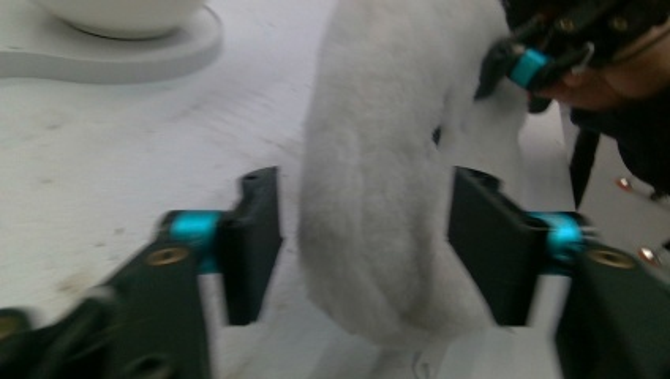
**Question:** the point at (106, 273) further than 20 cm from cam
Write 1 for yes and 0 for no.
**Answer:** 0

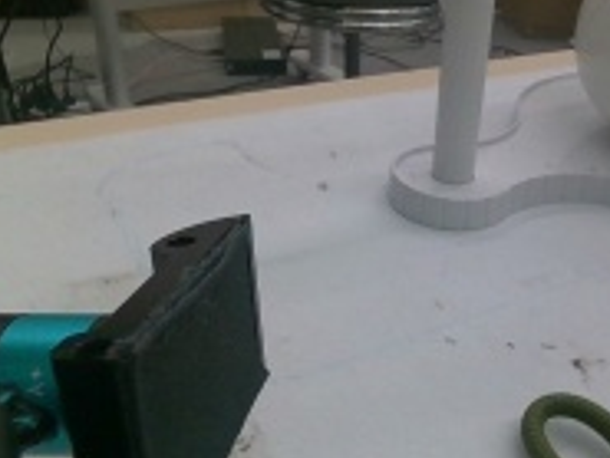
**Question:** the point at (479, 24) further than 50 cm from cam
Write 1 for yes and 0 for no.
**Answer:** 0

